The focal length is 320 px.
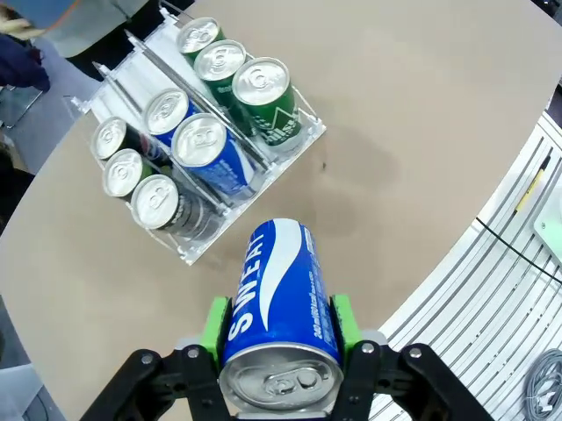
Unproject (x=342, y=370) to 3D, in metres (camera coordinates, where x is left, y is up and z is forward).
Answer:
(-0.022, -0.057, 0.104)

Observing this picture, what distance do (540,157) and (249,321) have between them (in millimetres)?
637

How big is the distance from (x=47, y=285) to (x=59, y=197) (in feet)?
0.52

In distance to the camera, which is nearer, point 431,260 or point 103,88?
point 431,260

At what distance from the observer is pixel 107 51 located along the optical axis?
21.99 inches

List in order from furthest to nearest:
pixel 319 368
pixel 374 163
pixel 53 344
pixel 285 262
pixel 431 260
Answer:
pixel 53 344, pixel 374 163, pixel 431 260, pixel 285 262, pixel 319 368

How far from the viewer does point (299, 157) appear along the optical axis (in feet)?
1.30

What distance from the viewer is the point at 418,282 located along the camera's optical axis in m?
0.35

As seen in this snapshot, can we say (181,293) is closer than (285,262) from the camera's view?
No

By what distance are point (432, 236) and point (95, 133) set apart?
419mm

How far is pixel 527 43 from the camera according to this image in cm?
36.7

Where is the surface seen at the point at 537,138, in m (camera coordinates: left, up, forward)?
(-0.505, 0.148, 0.464)

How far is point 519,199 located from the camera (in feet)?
1.50

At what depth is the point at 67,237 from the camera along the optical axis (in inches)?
17.49

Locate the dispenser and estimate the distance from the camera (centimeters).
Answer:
(133,64), 47.7 centimeters

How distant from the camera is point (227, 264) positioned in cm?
39.0

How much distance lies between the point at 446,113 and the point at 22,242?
76.2 centimetres

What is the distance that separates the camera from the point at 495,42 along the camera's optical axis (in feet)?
1.24
